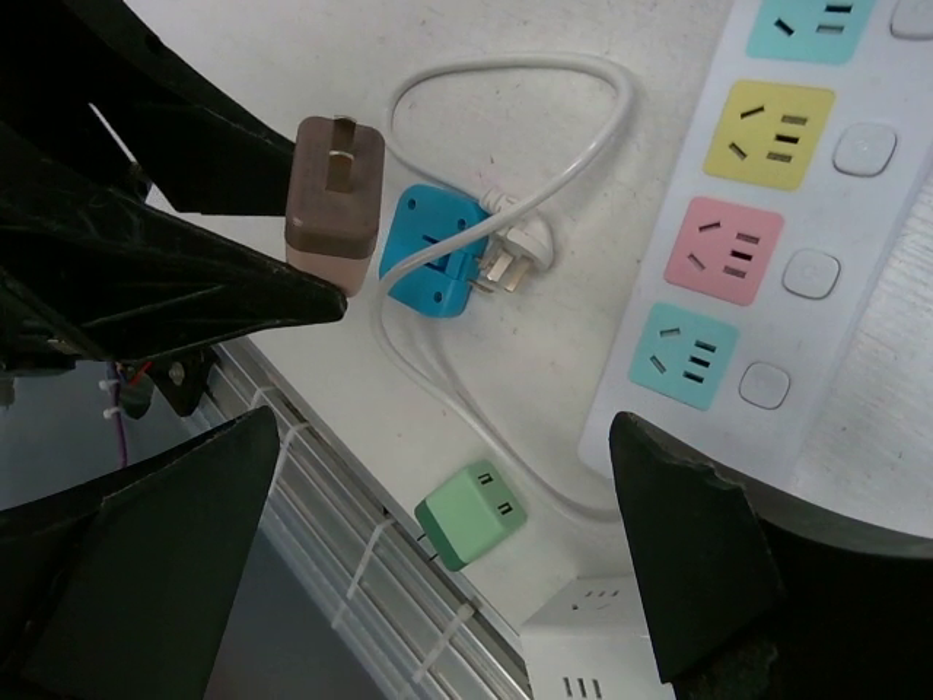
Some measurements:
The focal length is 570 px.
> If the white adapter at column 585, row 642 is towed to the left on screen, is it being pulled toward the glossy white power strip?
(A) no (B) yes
A
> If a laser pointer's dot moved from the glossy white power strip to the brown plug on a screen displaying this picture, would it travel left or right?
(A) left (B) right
A
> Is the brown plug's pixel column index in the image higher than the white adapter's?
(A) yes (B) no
B
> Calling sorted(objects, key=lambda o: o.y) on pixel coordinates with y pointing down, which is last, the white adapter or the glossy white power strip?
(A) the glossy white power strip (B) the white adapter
B
